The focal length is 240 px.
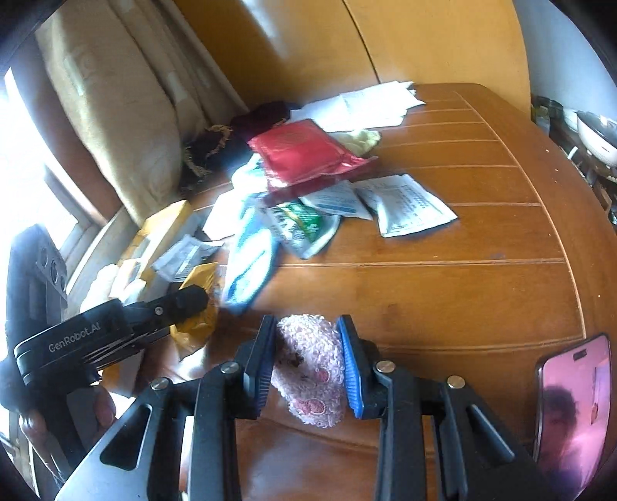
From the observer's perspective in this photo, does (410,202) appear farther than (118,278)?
No

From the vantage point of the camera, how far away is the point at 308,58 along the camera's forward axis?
1.490 feet

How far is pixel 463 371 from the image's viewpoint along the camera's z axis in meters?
0.11

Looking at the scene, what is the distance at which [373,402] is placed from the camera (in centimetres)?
6.6

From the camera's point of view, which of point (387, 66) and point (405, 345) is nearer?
point (405, 345)

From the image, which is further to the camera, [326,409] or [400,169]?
[400,169]

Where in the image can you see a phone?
(571, 409)

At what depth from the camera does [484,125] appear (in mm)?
238

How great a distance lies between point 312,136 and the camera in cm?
19.9

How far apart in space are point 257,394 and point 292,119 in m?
0.60

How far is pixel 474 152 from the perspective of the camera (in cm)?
21.1

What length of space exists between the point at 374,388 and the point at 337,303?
0.329 ft

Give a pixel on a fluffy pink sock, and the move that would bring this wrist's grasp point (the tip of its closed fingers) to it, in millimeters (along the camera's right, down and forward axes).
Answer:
[312, 370], offset (2, 14, -29)

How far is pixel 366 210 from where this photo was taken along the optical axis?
207mm

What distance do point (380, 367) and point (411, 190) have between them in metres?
0.18

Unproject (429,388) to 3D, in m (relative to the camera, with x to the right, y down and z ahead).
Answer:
(0.045, 0.047, 0.069)

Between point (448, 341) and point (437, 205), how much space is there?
0.392ft

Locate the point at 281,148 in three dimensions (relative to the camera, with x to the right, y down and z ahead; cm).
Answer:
(-2.3, -10.2, 20.0)

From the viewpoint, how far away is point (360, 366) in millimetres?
81
